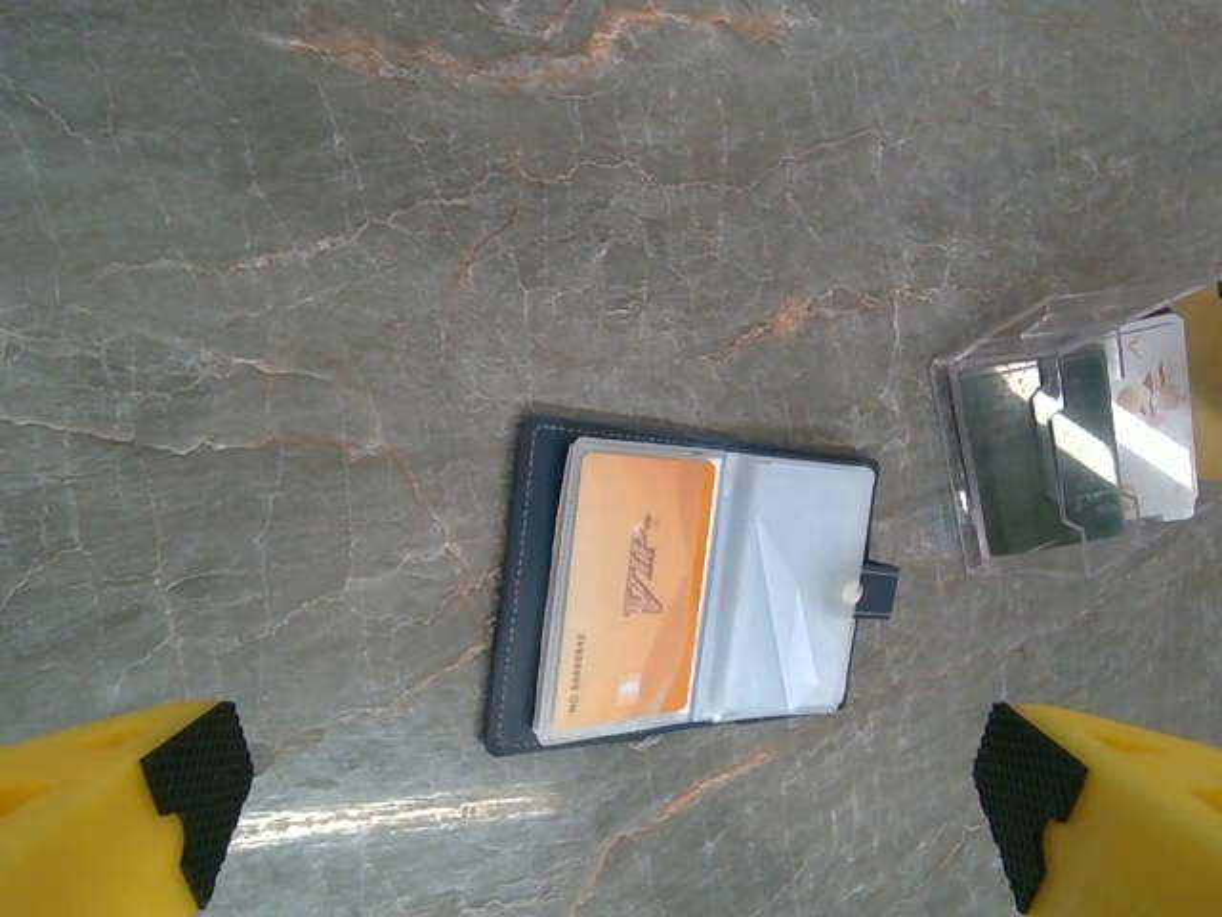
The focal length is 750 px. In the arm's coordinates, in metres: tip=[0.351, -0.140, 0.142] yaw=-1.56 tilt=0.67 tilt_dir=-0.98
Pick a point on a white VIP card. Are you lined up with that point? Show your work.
White VIP card: at (1148, 354)
Going straight down, the gripper lands at: (347, 551)
Gap right in the image ≈ 0.315 m
Gap up in the image ≈ 0.053 m
Image right, in the arm's axes = (cos(yaw), sin(yaw)) = (cos(-1.56), sin(-1.56)) = (0.011, -1.000)
Image up, in the arm's axes = (-sin(yaw), cos(yaw)) = (1.000, 0.011)
Move = gap right * image right + gap up * image up = 0.315 * (0.011, -1.000) + 0.053 * (1.000, 0.011) = (0.056, -0.314) m
Goal = tip + move = (0.351, -0.140) + (0.056, -0.314) = (0.407, -0.454) m
Length of the move = sqrt(0.056^2 + (-0.314)^2) = 0.319 m
Lined up (within 0.02 m)? 0.319 >= 0.02, so no
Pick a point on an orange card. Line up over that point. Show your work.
Orange card: at (642, 520)
Going straight down, the gripper lands at: (347, 551)
Gap right in the image ≈ 0.088 m
Gap up in the image ≈ 0.001 m
Image right, in the arm's axes = (cos(yaw), sin(yaw)) = (cos(-1.56), sin(-1.56)) = (0.011, -1.000)
Image up, in the arm's axes = (-sin(yaw), cos(yaw)) = (1.000, 0.011)
Move = gap right * image right + gap up * image up = 0.088 * (0.011, -1.000) + 0.001 * (1.000, 0.011) = (0.002, -0.088) m
Goal = tip + move = (0.351, -0.140) + (0.002, -0.088) = (0.353, -0.228) m
Length of the move = sqrt(0.002^2 + (-0.088)^2) = 0.088 m
Lined up to begin with (within 0.02 m)? 0.088 >= 0.02, so no
